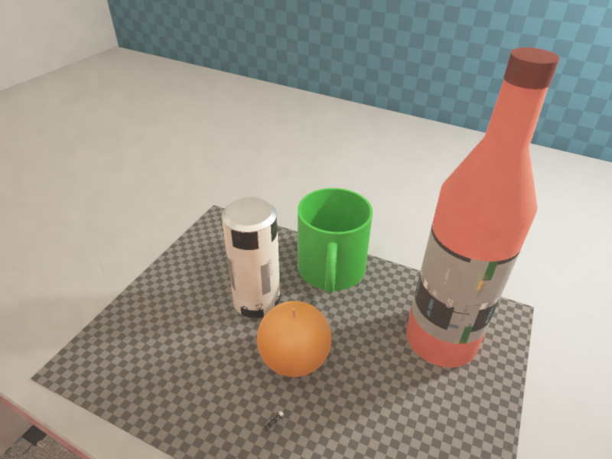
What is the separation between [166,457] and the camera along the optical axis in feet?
1.29

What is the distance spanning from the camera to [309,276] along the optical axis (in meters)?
0.54

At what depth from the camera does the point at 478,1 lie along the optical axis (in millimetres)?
741

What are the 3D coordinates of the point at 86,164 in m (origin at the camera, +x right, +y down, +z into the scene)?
(-0.361, -0.106, 0.751)

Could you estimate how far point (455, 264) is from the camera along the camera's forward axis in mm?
381

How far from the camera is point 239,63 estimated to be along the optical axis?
1042mm

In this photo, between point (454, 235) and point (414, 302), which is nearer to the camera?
point (454, 235)

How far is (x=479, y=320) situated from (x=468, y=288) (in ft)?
0.15

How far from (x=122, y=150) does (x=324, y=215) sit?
1.380ft

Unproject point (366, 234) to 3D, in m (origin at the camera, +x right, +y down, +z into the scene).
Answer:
(0.067, 0.006, 0.507)

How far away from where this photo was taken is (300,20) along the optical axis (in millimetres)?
909

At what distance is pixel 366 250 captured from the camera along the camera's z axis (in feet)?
1.75

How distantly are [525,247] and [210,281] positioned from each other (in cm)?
41.4

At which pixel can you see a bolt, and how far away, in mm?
[273,421], 413 mm

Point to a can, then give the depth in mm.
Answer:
(252, 255), 443 mm

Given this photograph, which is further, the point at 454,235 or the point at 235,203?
the point at 235,203

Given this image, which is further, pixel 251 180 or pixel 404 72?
pixel 404 72

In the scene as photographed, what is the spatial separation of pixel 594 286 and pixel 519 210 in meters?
0.30

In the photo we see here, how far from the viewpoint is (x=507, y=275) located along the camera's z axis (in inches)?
15.37
